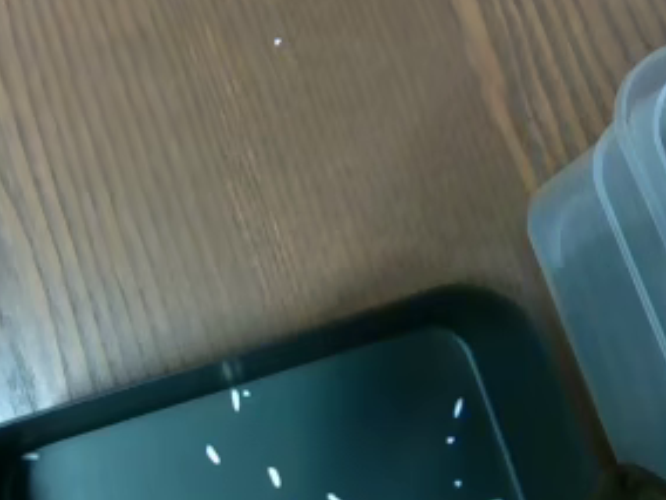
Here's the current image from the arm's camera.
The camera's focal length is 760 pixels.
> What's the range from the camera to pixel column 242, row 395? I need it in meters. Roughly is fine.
I'd say 0.26 m.
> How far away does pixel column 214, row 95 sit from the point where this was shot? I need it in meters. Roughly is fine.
That's 0.28 m.
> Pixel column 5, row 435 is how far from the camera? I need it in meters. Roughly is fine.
Maybe 0.24 m.
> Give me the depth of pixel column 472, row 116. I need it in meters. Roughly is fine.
It's about 0.29 m away.
